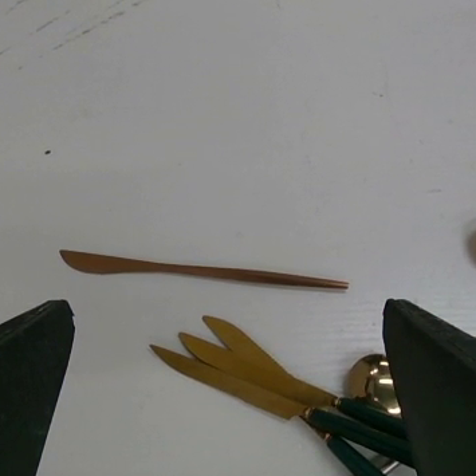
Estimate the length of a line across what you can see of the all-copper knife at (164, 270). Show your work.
True span ≈ 20.7 cm
Endpoints: (64, 260), (347, 289)
Span in pixels = √((347 − 64)² + (289 − 260)²) = 284 px
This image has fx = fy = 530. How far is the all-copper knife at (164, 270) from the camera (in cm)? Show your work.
Distance from the camera = focal length × true span ÷ span in pixels = 530 × 20.7 ÷ 284 = 38.6 cm
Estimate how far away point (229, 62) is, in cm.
45.0
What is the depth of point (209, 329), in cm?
36.1
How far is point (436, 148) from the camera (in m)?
0.405
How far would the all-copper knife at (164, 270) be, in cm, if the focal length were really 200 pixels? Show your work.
Distance from the camera = focal length × true span ÷ span in pixels = 200 × 20.7 ÷ 284 = 14.6 cm
